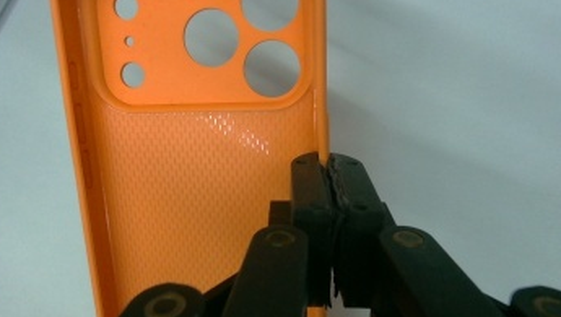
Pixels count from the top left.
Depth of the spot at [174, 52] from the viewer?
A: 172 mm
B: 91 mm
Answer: B
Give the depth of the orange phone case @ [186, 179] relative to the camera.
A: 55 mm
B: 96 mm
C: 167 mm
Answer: B
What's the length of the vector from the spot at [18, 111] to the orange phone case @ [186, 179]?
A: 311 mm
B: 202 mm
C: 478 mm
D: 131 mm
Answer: D
